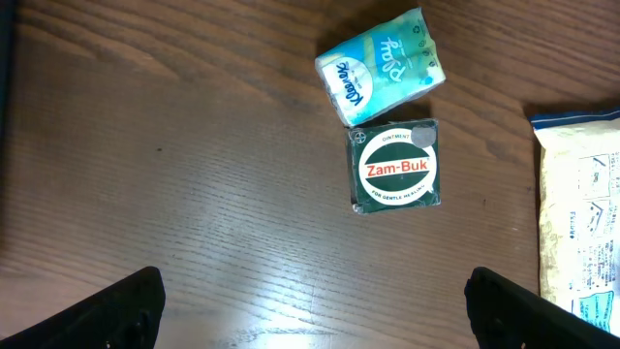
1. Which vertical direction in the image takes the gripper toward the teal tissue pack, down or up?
up
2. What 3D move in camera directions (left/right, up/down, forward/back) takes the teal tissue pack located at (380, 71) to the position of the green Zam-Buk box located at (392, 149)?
right: 0.013 metres, down: 0.049 metres, forward: 0.020 metres
